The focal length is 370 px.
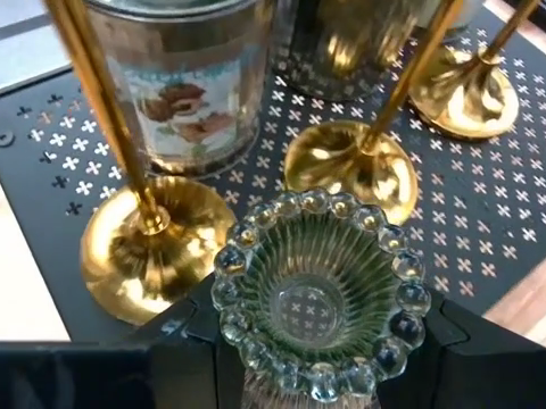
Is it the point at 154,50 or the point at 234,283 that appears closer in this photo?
the point at 234,283

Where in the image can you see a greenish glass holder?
(319, 298)

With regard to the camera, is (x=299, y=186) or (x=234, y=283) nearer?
(x=234, y=283)

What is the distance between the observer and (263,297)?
7.8 centimetres

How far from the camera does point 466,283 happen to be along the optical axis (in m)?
0.173

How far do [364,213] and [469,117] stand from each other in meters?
0.166

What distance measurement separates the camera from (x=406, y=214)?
7.06 inches

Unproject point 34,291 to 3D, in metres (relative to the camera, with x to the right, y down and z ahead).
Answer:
(-0.184, 0.067, 0.278)

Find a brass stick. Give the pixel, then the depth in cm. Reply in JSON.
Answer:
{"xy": [145, 245], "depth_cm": 15.1}

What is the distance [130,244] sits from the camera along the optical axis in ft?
0.497

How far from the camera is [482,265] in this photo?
0.178 metres

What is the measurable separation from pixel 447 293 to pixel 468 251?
0.025 meters

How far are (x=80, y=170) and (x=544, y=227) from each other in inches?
9.26

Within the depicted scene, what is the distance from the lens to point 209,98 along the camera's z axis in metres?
0.132

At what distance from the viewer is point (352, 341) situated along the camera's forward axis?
0.235 ft

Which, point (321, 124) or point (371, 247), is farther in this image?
point (321, 124)

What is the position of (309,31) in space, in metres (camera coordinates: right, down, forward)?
(0.018, -0.084, 0.179)

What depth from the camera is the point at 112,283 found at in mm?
148

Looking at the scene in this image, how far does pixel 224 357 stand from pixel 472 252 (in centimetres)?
15.6
